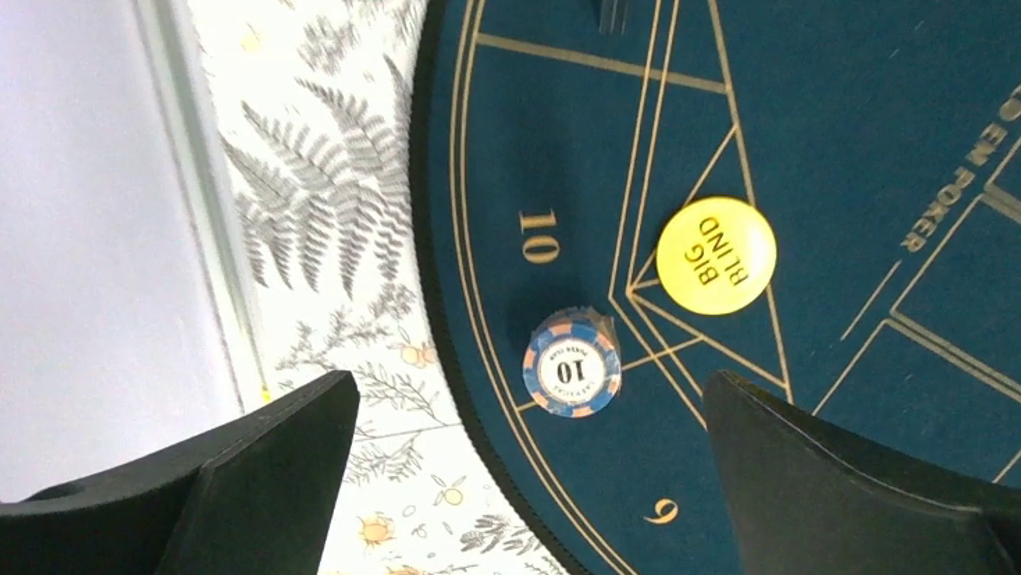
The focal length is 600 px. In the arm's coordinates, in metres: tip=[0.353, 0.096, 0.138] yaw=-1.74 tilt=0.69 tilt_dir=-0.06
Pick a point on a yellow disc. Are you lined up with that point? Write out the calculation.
Yellow disc: at (718, 247)
Where the gripper would land if lowered straight down: (562, 291)
Error right in the picture ~ 0.067 m
Error up in the picture ~ 0.022 m
Picture right, in the arm's axes = (cos(yaw), sin(yaw)) = (cos(-1.74), sin(-1.74)) = (-0.168, -0.986)
Picture up, in the arm's axes = (-sin(yaw), cos(yaw)) = (0.986, -0.168)
Move = error right * picture right + error up * picture up = 0.067 * (-0.168, -0.986) + 0.022 * (0.986, -0.168) = (0.010, -0.070) m
Target = tip + move = (0.353, 0.096) + (0.010, -0.070) = (0.363, 0.026) m
Length of the move = sqrt(0.010**2 + (-0.070)**2) = 0.071 m
Lined up (within 0.02 m)? 0.071 >= 0.02, so no
